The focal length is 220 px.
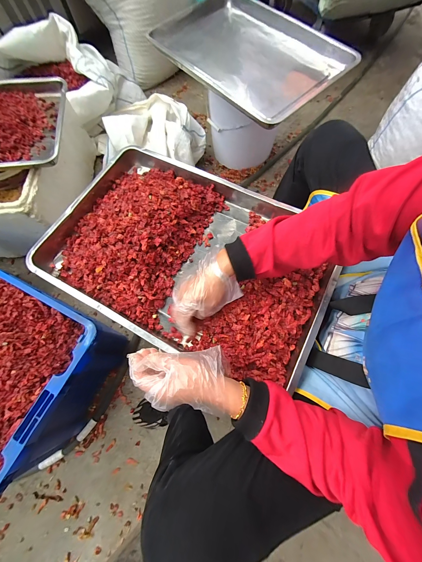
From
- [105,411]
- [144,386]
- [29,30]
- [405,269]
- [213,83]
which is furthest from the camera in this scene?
[29,30]

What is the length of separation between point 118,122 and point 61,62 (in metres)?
0.468

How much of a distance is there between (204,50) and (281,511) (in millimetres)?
1179

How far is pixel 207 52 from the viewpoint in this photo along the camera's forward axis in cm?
74.3

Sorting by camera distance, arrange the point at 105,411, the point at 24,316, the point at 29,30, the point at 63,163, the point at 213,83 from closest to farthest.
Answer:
the point at 24,316, the point at 213,83, the point at 105,411, the point at 63,163, the point at 29,30

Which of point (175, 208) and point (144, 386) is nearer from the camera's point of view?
point (144, 386)

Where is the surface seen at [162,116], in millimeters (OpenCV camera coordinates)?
(-211, -709, 959)

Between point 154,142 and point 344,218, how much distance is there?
969 mm

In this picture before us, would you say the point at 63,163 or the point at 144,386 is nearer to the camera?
the point at 144,386

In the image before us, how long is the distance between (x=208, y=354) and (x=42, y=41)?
1530 millimetres

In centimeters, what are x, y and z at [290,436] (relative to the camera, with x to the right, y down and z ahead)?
(9.8, 19.2, 27.4)

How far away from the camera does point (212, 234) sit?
1.709 ft

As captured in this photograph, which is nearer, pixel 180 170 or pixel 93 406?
pixel 180 170

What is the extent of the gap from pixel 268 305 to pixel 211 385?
0.183 metres

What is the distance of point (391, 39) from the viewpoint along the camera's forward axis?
1.404 meters

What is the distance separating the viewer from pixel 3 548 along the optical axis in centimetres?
65.9

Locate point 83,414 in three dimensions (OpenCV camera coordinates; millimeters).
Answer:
(-398, 419, 695)

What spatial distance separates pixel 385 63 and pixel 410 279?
191.1cm

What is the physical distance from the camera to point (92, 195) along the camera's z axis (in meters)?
0.560

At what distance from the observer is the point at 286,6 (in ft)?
4.790

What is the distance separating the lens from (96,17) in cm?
113.5

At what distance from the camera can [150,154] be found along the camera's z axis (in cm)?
56.4

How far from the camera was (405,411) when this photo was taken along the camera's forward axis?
178 mm
